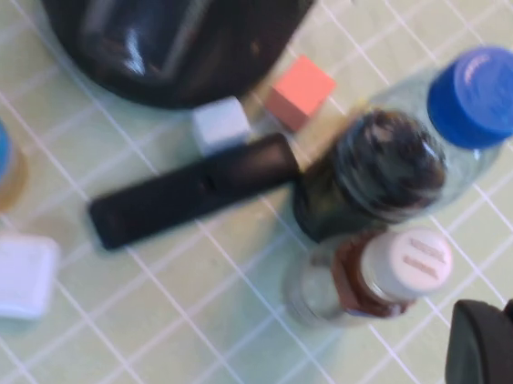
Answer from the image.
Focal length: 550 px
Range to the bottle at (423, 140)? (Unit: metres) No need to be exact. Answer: That's 0.24 m.
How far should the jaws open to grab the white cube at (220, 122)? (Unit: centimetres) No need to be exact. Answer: Looks like 4 cm.
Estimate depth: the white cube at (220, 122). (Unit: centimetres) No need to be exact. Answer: The white cube at (220, 122) sits about 37 cm away.
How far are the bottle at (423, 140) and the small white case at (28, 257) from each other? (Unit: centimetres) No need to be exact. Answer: My estimate is 25 cm.
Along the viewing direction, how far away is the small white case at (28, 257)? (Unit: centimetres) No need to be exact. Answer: 34 cm, roughly.
